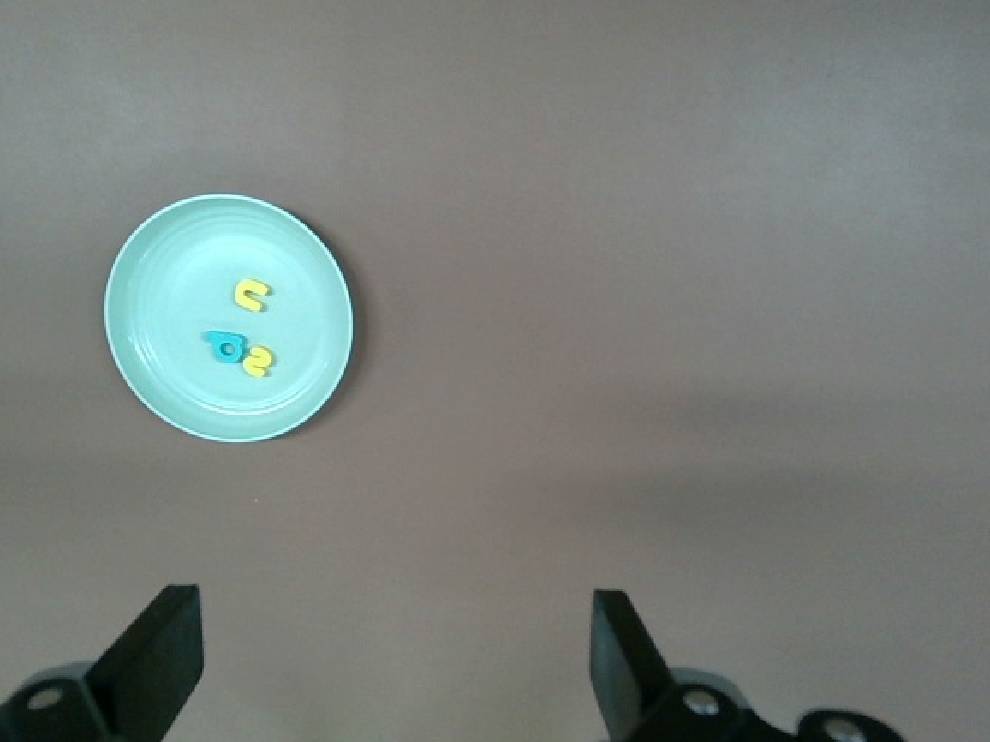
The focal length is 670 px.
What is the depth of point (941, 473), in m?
0.56
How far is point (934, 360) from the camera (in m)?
0.55
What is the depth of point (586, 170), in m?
0.52
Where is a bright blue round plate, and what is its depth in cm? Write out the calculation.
Pixel: (177, 273)
Endpoints: (105, 317), (351, 317)
Apparent size = 351 - 105 = 246 px
Actual size ~ 19.8 cm
Depth = focal length * actual size / apparent size = 670 * 19.8 / 246 = 53.9 cm
